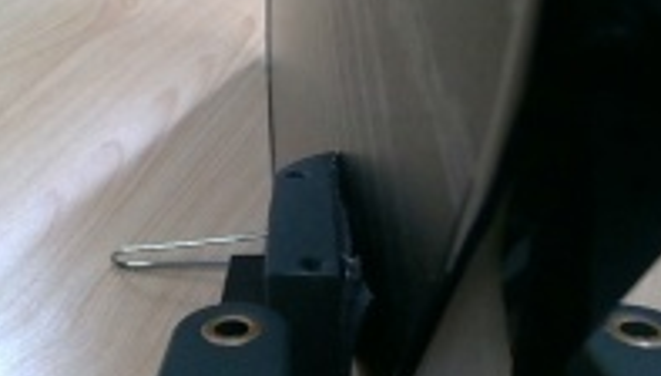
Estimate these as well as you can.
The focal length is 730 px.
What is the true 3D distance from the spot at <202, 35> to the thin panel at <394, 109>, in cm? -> 35.7 cm
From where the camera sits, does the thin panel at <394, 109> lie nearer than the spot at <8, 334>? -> yes
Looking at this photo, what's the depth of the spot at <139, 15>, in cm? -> 41.0 cm
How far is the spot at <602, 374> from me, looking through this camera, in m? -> 0.070 m
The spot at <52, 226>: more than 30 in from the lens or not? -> no
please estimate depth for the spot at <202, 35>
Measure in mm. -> 419 mm
